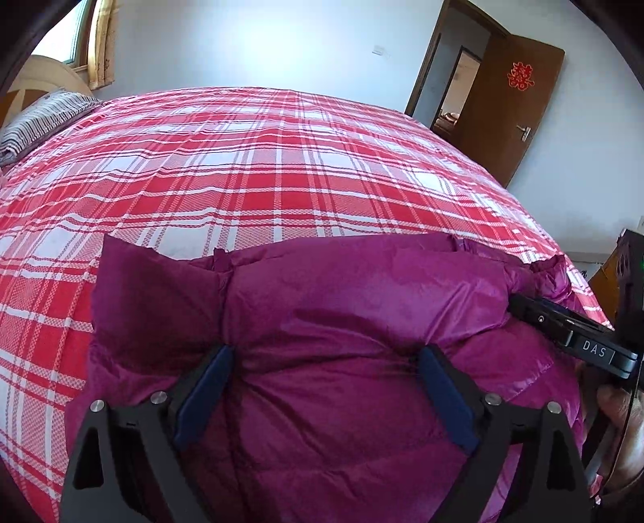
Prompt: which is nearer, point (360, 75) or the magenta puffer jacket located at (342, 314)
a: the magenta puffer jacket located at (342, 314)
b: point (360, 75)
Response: a

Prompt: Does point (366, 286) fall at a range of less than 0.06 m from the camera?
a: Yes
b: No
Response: b

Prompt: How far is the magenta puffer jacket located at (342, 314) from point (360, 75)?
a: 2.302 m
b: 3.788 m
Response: a

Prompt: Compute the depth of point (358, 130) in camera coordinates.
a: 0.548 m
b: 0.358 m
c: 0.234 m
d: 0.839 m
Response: a

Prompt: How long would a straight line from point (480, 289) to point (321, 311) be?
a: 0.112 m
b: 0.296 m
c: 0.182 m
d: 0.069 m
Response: a

